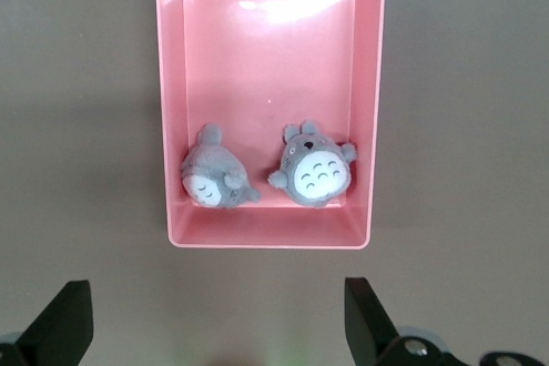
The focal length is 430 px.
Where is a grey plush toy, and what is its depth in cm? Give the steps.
Location: (314, 173)
Edges: (285, 150), (347, 186)
Apparent size = sqrt((347 - 285)^2 + (186 - 150)^2) = 72 px
True size: about 8.9 cm
Distance = focal length * true size / apparent size = 430 * 8.9 / 72 = 53.2 cm
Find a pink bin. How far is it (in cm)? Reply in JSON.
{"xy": [270, 48], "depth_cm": 55.6}
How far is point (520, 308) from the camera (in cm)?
62.5
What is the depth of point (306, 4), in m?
0.54
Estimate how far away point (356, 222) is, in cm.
54.4
